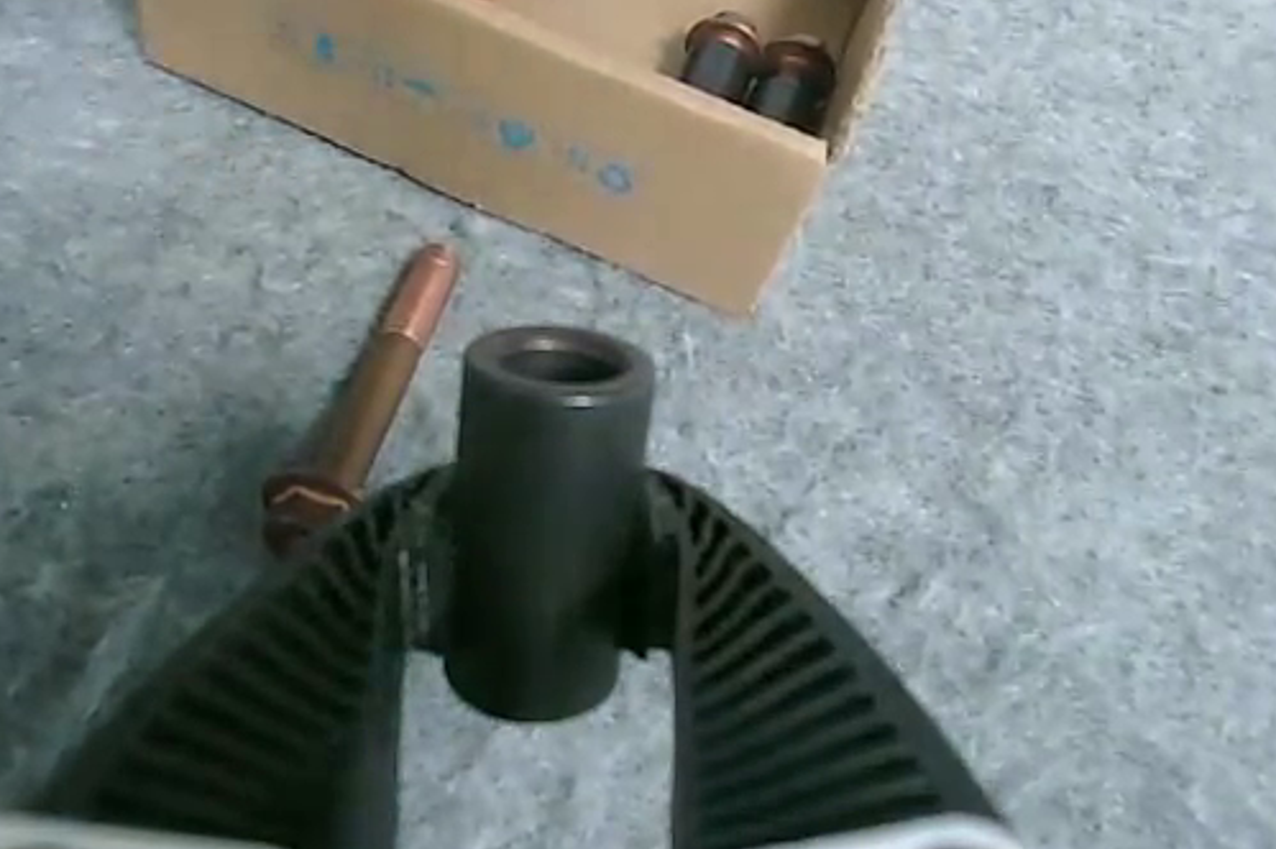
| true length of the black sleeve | 41 millimetres |
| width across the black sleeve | 20 millimetres |
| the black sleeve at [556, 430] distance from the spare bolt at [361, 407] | 105 millimetres |
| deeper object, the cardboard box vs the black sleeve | the cardboard box |
